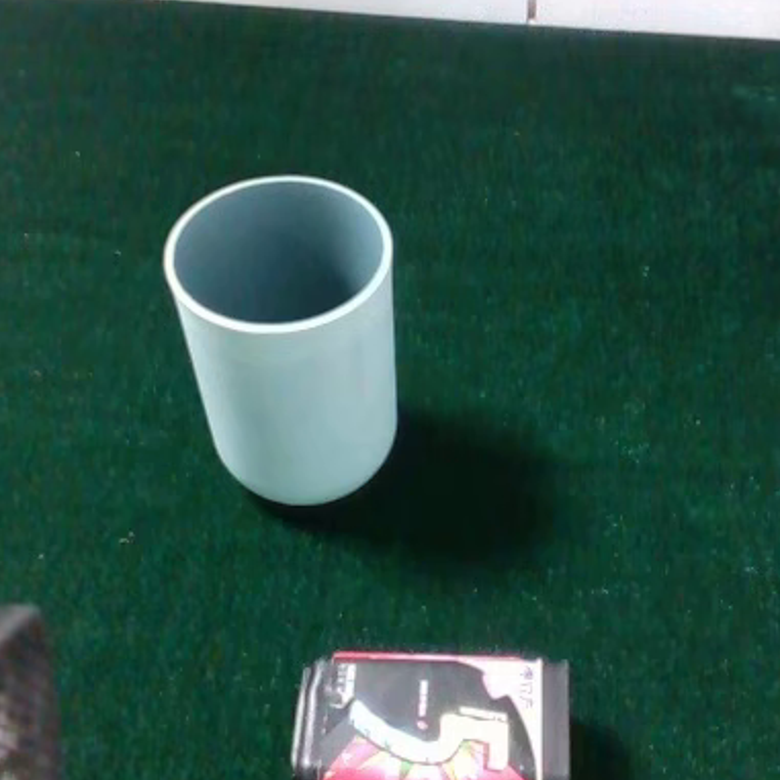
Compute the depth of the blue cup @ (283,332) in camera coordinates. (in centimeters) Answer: Approximately 36.9 cm
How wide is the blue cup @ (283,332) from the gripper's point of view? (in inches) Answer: Approximately 2.6 in
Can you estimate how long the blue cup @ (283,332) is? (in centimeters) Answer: Approximately 11.4 cm
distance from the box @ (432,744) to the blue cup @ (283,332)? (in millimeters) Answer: Approximately 127 mm
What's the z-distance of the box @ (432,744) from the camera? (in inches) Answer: Approximately 13.7 in
